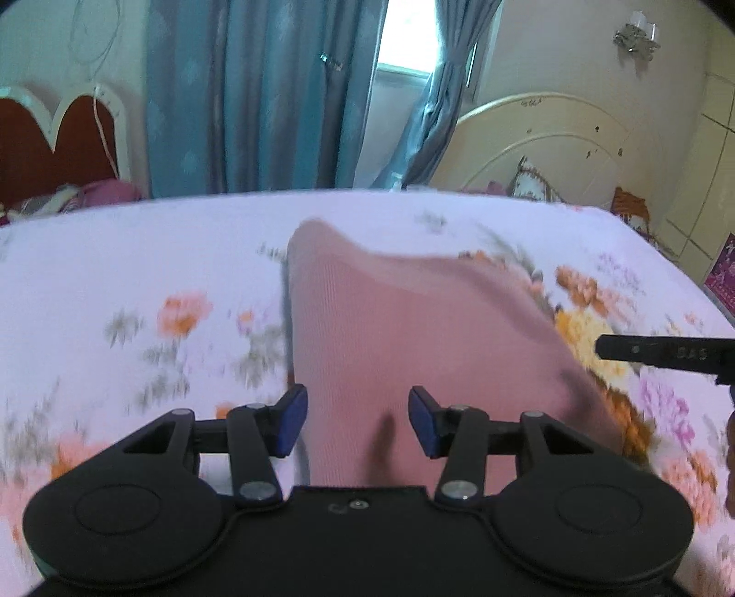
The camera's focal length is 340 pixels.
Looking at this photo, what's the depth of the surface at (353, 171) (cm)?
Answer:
The estimated depth of the surface at (353, 171) from the camera is 120.1 centimeters.
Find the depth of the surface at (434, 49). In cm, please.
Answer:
The range from the camera to the surface at (434, 49) is 101.9 centimeters.
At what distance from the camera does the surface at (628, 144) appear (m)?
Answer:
The surface at (628, 144) appears at a camera distance of 1.326 meters.
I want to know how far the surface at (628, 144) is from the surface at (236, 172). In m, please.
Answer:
As the crow flies, the surface at (628, 144) to the surface at (236, 172) is 2.065 meters.
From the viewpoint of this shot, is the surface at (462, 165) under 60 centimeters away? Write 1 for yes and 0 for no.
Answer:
0
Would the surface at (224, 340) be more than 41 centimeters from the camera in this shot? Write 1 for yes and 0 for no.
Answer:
0
